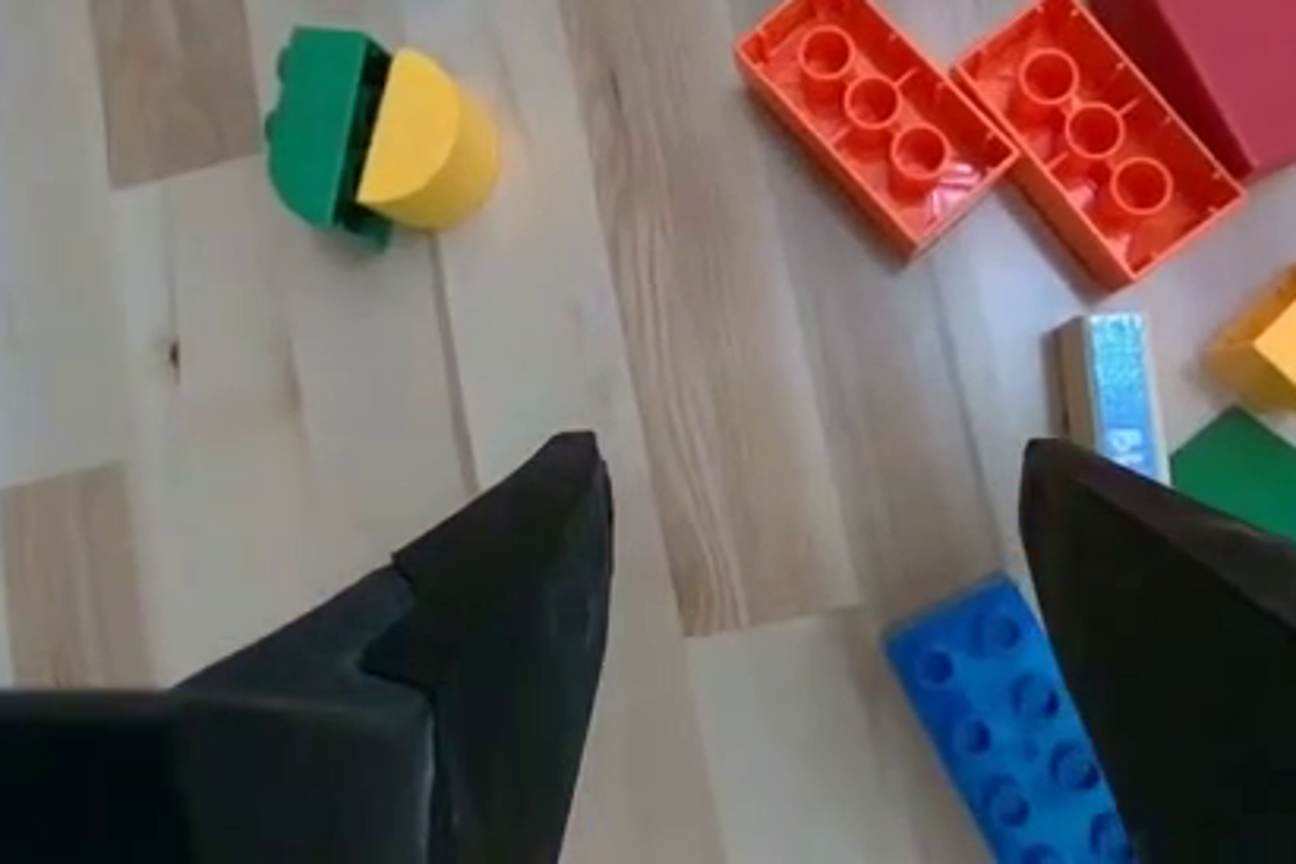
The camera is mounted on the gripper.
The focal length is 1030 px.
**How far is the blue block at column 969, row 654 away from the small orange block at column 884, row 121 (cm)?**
Around 12.2 centimeters

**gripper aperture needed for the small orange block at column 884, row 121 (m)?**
Around 0.035 meters

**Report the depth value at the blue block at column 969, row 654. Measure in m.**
Around 0.221 meters

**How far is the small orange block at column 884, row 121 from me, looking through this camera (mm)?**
Around 245 millimeters

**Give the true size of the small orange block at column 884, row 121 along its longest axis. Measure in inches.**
Around 2.6 inches

